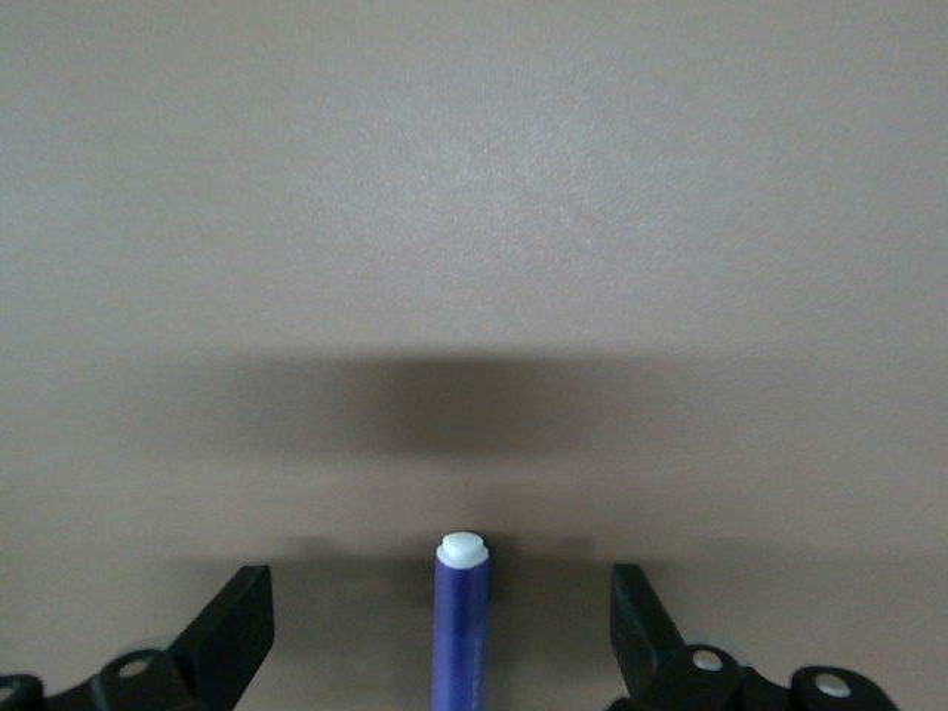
Based on the hand-eye camera, up or down to aim at the purple pen? Reply in plain English. Answer: Shift down, then it points at the purple pen.
